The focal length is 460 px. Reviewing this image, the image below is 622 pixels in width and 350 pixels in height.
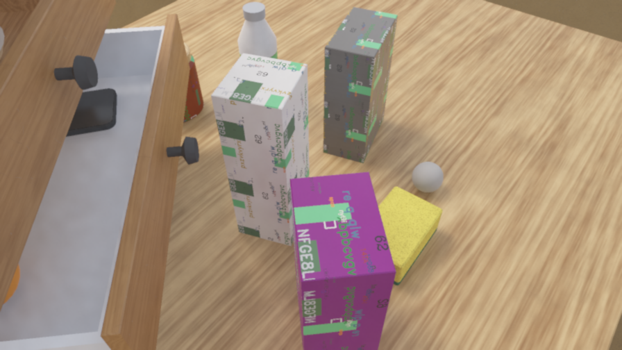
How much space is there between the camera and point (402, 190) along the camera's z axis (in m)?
0.56

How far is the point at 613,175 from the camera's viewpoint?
2.067ft

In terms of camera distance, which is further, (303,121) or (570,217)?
(570,217)

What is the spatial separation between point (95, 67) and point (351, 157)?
0.36m

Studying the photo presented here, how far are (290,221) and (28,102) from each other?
0.928 ft

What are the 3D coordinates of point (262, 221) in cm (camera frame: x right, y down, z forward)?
(-5.6, 5.3, 53.6)

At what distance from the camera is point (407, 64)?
0.81m

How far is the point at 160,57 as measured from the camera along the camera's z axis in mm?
496

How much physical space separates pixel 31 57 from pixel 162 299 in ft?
0.93

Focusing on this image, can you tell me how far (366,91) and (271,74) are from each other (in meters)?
0.16

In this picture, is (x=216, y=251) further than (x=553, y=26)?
No

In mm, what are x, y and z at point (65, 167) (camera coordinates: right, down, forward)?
(-260, -8, 492)

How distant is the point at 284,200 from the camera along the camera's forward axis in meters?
0.49

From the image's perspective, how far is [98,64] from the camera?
23.17 inches

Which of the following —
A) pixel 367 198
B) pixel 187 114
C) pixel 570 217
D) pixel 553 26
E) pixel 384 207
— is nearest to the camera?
pixel 367 198

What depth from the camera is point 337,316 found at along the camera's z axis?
371 mm

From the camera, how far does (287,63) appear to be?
451 mm
